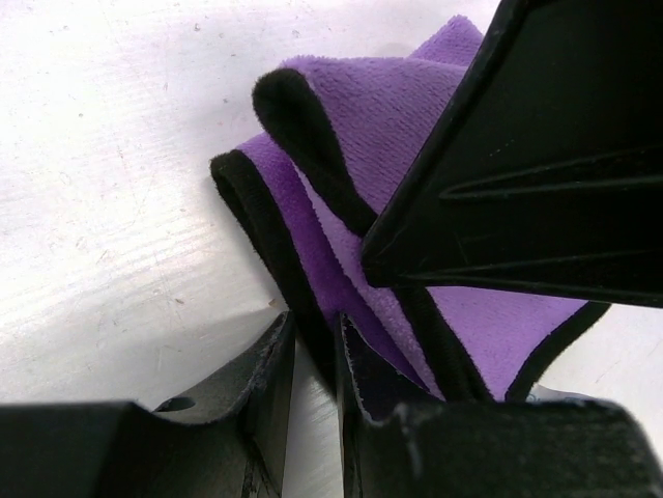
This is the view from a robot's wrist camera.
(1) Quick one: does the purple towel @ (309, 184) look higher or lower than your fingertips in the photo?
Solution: higher
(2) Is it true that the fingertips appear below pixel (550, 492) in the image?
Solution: no
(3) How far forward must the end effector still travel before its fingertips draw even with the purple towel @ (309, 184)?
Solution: 1.4 cm
